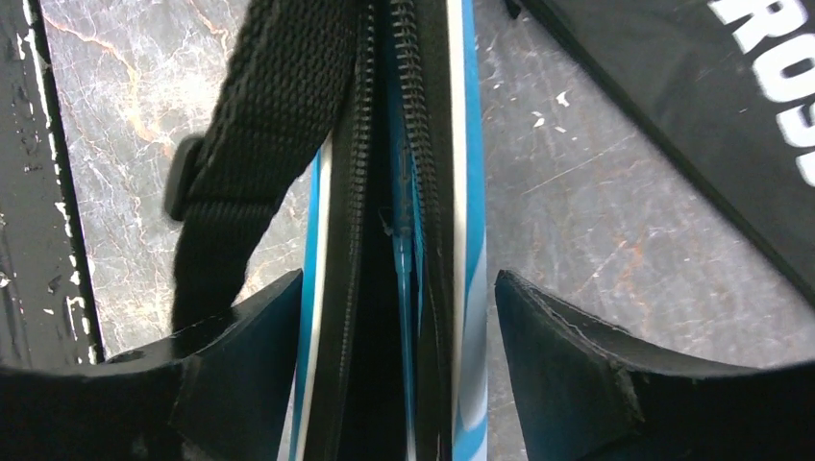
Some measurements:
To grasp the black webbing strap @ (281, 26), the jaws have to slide left.
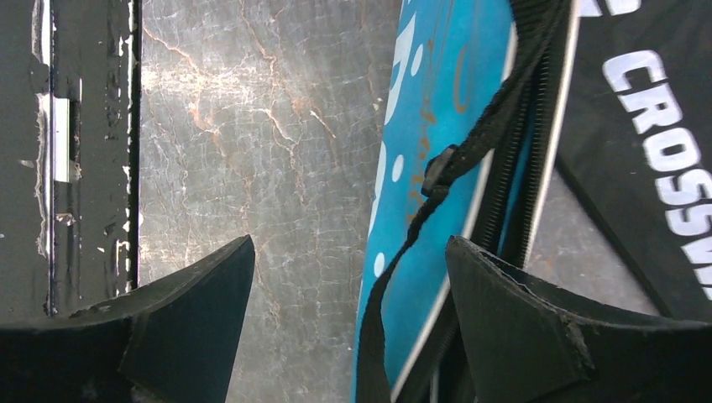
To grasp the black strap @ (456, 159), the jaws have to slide right.
